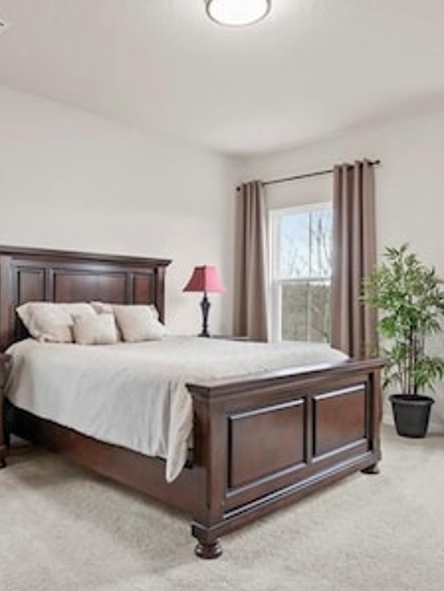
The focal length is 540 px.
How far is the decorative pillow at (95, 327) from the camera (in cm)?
409.4
